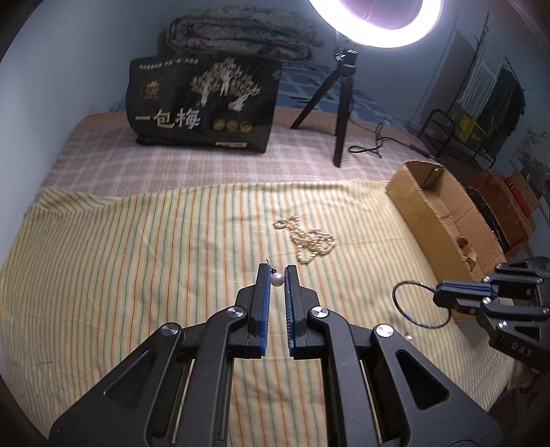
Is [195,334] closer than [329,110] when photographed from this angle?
Yes

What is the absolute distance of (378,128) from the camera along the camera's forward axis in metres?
0.52

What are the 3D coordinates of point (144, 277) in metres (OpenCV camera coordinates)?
(-0.125, 0.059, 0.169)

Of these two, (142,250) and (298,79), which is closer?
(142,250)

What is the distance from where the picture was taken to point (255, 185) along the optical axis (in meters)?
0.26

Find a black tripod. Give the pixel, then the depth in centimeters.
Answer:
(343,104), 29.9 centimeters

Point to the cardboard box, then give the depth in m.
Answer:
(418,198), 0.246 m

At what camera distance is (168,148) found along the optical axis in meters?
0.29

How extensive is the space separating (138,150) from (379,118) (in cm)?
73.5

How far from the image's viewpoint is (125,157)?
0.853ft

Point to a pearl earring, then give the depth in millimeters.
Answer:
[277,279], 117 millimeters

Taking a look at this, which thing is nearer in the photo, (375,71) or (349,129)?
(349,129)

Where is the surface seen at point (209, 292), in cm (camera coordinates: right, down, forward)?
(-6.0, 6.8, 17.8)

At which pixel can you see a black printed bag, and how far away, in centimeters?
[203,103], 25.7 centimeters

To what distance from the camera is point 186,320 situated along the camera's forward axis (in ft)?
0.51

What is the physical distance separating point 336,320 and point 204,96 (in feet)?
0.99

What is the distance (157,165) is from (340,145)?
0.965 feet

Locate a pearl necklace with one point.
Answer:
(309,239)

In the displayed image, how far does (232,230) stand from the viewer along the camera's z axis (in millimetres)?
223

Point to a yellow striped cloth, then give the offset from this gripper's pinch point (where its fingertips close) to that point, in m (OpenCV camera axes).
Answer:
[138, 248], offset (-0.142, -0.002, 0.054)

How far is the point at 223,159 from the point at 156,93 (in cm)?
15.0

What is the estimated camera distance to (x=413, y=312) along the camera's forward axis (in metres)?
0.19

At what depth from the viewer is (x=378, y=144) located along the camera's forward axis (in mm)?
439
